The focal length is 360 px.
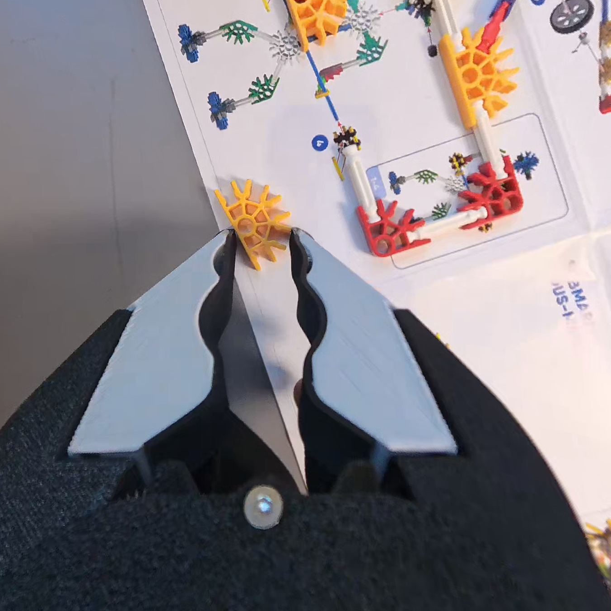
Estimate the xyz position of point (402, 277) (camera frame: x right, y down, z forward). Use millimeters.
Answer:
(40, -13, 159)

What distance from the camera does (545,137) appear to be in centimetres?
15.5

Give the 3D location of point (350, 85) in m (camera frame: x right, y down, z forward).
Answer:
(0.018, -0.092, 0.147)

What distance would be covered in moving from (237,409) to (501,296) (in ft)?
0.398

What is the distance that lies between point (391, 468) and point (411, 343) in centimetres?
3.0

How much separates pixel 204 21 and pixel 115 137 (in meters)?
0.061

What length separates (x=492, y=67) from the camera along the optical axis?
14.5 centimetres

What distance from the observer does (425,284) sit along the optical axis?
0.160 meters

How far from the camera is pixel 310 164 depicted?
0.492 feet

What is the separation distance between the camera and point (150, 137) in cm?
14.3

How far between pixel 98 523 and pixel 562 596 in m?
0.061

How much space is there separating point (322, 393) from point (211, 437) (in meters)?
0.024

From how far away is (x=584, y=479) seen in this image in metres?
0.173

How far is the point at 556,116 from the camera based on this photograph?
15.4 centimetres

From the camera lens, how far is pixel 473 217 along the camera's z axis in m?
0.153

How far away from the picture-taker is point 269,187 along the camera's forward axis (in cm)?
15.0

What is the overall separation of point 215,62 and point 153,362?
5.18 inches

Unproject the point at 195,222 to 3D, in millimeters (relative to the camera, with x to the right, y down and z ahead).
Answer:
(-48, -36, 149)
